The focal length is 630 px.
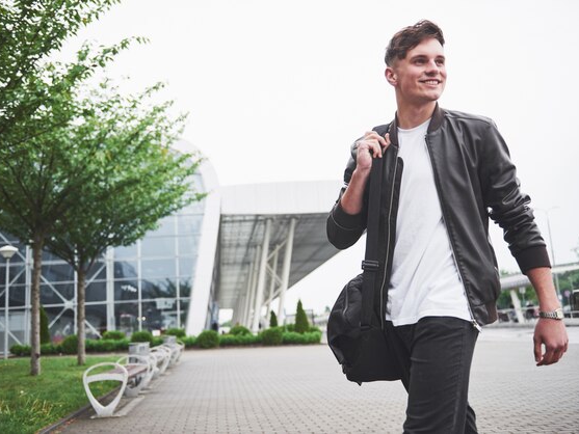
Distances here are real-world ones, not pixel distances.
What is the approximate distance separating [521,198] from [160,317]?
98.2 ft

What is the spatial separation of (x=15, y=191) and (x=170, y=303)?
60.5 feet

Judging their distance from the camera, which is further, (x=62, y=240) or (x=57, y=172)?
(x=62, y=240)

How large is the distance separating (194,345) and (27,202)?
16956mm

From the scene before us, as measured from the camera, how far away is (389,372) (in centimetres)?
226

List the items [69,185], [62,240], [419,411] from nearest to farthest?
[419,411]
[69,185]
[62,240]

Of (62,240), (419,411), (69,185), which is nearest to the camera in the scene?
(419,411)

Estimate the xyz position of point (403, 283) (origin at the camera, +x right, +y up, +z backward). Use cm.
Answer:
(39, -23, -217)

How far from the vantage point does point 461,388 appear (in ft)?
6.47

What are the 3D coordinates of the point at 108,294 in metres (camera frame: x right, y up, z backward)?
(-8.85, -3.79, -30.55)

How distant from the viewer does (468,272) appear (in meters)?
2.07

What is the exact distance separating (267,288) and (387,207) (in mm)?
61516

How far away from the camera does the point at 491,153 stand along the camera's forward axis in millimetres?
2285

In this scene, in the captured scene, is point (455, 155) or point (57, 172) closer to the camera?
point (455, 155)

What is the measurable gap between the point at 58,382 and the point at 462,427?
432 inches

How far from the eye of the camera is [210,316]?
3664 cm

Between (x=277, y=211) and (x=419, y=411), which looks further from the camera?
(x=277, y=211)

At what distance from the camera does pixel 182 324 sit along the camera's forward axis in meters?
30.9

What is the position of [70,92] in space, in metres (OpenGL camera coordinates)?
(-3.66, 2.07, -10.42)

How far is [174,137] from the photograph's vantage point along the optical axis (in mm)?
16325

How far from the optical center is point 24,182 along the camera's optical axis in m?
13.0

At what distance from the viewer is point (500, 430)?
20.1ft

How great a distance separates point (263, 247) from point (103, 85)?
79.8ft
